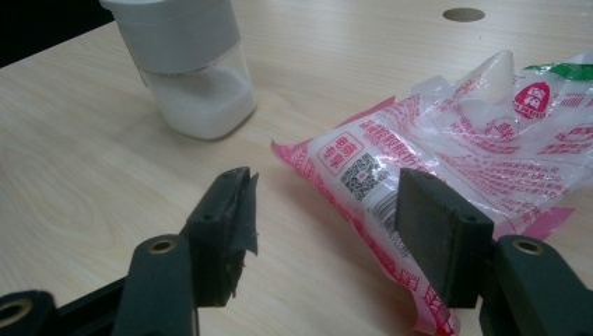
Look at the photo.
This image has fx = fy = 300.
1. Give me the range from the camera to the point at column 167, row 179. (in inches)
10 in
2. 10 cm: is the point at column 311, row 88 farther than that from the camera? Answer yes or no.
yes
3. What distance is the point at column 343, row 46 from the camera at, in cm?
37 cm
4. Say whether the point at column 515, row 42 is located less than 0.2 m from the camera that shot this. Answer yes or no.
no
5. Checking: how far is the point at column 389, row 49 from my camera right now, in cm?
35 cm
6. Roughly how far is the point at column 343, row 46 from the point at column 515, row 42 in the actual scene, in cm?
19 cm
